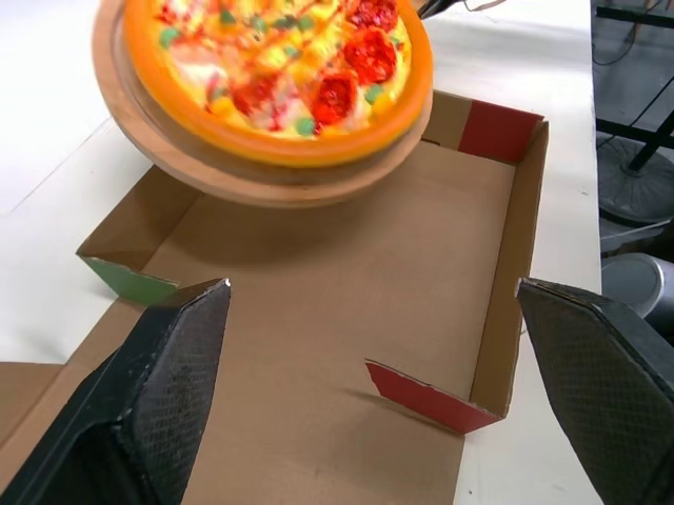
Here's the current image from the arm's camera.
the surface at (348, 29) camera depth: 23 centimetres
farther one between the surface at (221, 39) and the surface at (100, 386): The surface at (221, 39)
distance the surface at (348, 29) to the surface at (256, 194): 11 centimetres
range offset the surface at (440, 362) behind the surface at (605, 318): 16 centimetres
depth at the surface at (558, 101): 37 centimetres
